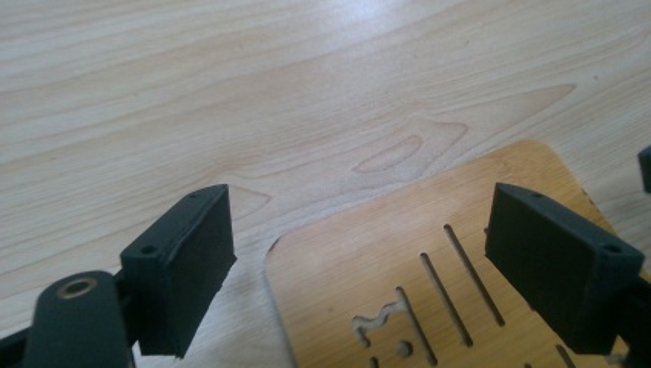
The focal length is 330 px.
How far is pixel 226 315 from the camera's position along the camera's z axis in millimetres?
118

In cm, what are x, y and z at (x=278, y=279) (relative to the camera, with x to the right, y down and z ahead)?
(-1.8, 3.6, 12.4)

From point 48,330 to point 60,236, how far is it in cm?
9.2

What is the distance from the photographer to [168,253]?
6.3 cm

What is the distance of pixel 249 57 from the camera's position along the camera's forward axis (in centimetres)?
16.4

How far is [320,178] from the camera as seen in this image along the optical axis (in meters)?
0.142

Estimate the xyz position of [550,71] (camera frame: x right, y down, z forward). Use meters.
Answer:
(0.121, -0.061, 0.178)

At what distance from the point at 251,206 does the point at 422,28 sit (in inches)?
5.31

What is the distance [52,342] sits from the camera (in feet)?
0.160

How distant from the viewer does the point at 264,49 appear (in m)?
0.167

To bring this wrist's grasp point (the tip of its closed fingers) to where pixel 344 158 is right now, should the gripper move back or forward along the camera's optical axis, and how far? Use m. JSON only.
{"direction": "forward", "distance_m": 0.033}

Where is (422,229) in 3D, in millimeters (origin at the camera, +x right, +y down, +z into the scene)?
(39, 19, 136)

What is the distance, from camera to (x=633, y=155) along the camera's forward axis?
0.529ft

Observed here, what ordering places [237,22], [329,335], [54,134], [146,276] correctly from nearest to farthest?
[146,276], [329,335], [54,134], [237,22]

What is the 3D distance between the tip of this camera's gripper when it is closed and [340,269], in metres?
0.029

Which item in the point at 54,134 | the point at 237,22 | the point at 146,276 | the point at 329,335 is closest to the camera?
the point at 146,276

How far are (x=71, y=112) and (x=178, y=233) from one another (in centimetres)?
11.8

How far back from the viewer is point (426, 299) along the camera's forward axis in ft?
0.409

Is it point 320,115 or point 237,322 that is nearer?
point 237,322

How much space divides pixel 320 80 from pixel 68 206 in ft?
0.390

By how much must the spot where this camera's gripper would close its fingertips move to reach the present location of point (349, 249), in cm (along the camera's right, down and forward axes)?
(-0.1, 1.8, 1.8)

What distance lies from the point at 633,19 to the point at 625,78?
0.051 m

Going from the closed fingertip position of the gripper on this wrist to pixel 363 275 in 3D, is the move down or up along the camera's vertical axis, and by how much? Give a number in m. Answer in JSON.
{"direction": "down", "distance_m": 0.028}

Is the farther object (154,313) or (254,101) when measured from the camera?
(254,101)

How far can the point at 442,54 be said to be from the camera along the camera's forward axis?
0.577 ft

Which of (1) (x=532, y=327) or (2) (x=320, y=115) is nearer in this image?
(1) (x=532, y=327)
